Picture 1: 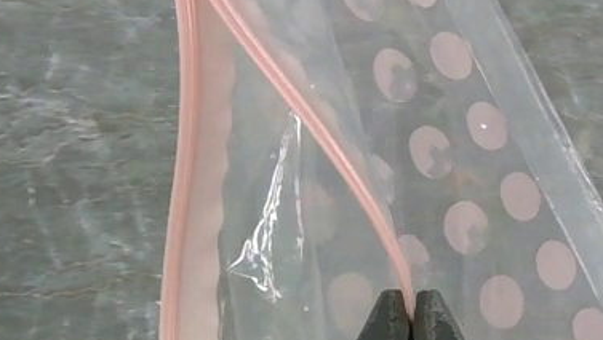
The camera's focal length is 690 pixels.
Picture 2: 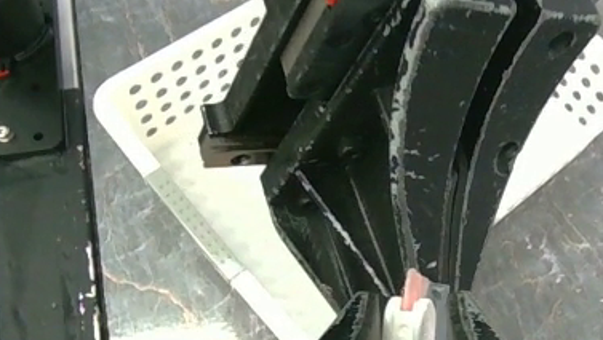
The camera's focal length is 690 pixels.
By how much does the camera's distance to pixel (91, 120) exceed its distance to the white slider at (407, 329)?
14.4 inches.

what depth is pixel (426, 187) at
6.5 inches.

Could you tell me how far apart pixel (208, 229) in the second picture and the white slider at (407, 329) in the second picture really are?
9.7 inches.

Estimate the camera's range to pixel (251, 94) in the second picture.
7.4 inches.

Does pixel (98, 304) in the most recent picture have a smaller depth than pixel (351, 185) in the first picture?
No.

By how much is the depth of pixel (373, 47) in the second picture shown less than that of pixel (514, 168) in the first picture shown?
7.7 inches.

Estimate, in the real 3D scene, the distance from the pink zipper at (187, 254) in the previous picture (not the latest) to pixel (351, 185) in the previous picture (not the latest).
3.1 inches.

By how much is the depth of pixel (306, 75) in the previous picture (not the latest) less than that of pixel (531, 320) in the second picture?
4.4 inches.

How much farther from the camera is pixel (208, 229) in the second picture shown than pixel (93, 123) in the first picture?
2.9 inches.

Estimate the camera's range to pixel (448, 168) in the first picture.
13.5 inches.

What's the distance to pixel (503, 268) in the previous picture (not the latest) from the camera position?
13.2 inches.

